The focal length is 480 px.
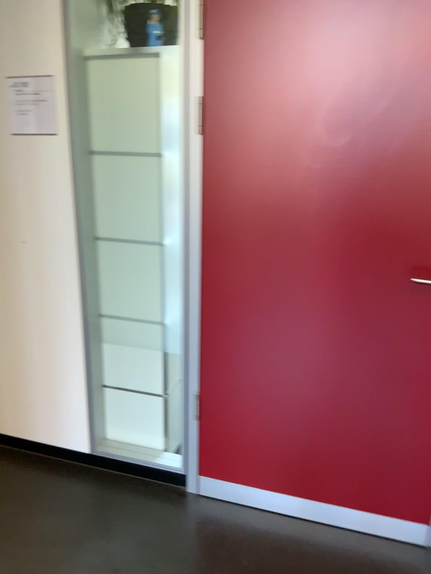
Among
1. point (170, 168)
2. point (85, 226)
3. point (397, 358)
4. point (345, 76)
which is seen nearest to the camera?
point (345, 76)

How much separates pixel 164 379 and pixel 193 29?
4.66ft

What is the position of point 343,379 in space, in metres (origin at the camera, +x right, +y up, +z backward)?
(0.47, -0.36, -1.77)

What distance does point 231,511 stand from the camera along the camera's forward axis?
1.99 meters

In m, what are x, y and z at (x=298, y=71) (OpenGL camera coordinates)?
(0.27, 0.67, -1.54)

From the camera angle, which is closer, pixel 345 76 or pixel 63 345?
pixel 345 76

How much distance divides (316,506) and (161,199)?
1374 mm

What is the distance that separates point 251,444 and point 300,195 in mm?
1022

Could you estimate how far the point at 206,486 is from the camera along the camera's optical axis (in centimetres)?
207

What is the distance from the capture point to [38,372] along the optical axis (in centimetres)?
222

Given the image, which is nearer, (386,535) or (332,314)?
(332,314)

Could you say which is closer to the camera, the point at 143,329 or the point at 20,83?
the point at 20,83

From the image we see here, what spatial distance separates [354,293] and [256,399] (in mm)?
580

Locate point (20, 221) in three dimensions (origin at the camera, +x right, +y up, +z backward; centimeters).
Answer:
(-81, 25, -202)

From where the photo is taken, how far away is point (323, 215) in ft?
5.39

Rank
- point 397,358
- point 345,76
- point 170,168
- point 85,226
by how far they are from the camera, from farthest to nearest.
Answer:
1. point 85,226
2. point 170,168
3. point 397,358
4. point 345,76

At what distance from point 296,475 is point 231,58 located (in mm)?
1587

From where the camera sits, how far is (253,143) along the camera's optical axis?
5.40 feet

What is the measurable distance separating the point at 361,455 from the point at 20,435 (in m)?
1.60

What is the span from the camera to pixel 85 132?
194 centimetres

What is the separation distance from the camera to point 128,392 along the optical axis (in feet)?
7.24

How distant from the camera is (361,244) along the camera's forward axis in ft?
5.34

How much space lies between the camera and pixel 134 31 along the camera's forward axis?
1.76 meters
